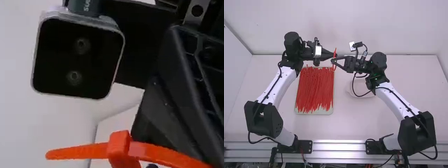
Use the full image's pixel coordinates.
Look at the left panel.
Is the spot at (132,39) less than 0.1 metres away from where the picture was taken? Nope
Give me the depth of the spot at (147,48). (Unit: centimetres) Close to 15.0 centimetres.
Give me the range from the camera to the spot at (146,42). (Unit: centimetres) Maybe 14.9 centimetres.
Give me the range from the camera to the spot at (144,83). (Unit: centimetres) Roughly 15.6 centimetres from the viewpoint.
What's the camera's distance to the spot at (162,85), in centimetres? Looks like 12.0 centimetres.
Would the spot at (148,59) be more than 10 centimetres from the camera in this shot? Yep
